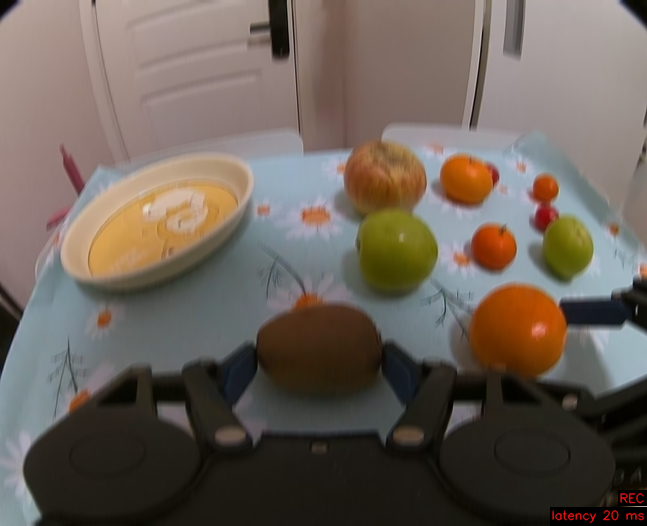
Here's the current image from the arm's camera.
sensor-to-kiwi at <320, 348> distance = 5.2 inches
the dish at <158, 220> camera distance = 10.6 inches
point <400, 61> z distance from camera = 22.0 inches
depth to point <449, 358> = 6.6 inches
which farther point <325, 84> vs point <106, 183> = point <325, 84>
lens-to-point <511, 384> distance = 3.1 inches
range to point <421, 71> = 19.3 inches
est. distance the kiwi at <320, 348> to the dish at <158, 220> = 9.1 inches
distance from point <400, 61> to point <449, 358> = 27.5 inches
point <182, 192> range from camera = 11.9 inches
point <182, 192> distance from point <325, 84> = 39.1 inches
